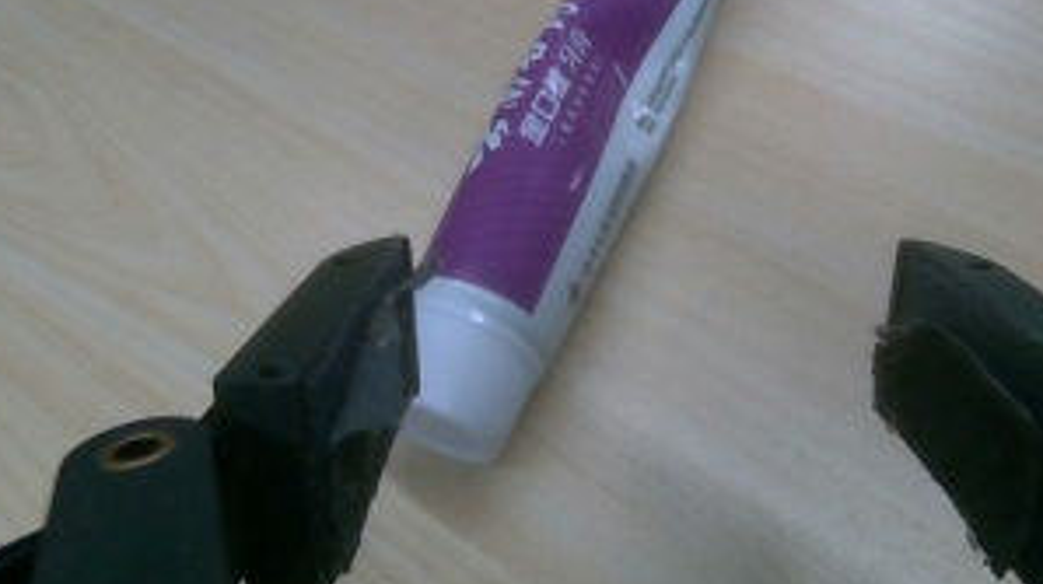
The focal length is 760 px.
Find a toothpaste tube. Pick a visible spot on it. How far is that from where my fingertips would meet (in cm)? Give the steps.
Where the fingertips would meet: pixel (639, 292), depth ≈ 11.2 cm
Toothpaste tube: pixel (582, 120), depth ≈ 16.2 cm
Ahead = object depth − fingertip depth = 16.2 − 11.2 = 5.0 cm
Right of the fingertips ≈ -0.8 cm
Down from the fingertips ≈ -3.3 cm
Distance = √(ahead² + right² + down²) = √(5.0² + (-0.8)² + (-3.3)²) = 6.0 cm
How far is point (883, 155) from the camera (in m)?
0.186
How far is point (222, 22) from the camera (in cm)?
22.3
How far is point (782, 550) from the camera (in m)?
0.137
